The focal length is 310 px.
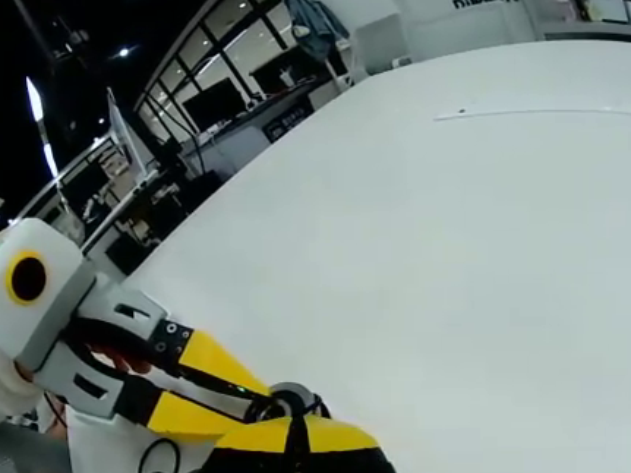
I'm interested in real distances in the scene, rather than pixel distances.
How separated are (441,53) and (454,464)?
4.088 ft

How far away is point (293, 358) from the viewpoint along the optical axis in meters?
0.172

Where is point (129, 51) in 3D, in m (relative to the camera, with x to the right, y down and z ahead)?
(-2.507, -2.726, 3.222)

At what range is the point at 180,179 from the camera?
764 mm

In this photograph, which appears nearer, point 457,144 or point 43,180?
point 457,144

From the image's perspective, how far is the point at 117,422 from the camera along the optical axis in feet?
0.623

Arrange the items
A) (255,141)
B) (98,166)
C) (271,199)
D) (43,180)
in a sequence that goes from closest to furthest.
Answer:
(271,199), (255,141), (98,166), (43,180)

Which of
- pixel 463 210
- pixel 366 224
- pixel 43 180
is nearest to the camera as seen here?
pixel 463 210

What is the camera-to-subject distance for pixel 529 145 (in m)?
0.224

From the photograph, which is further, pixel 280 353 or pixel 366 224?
pixel 366 224

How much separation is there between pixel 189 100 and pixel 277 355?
279.3 centimetres

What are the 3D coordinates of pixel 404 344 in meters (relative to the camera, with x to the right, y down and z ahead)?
(0.046, 0.053, 0.144)

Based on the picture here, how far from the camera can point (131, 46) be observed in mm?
3121

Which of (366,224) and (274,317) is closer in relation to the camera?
(274,317)

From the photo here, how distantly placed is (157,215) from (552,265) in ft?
12.537

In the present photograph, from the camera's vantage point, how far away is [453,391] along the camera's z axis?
0.112m

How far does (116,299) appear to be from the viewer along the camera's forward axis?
0.142 m

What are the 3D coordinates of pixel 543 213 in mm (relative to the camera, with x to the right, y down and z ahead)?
(148, -20, 160)

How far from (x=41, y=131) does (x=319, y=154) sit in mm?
4600

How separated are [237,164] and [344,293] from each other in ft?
7.518

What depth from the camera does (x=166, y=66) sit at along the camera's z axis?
406.3 cm

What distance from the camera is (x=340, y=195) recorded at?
0.317 metres

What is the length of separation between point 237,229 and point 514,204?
31.2 cm
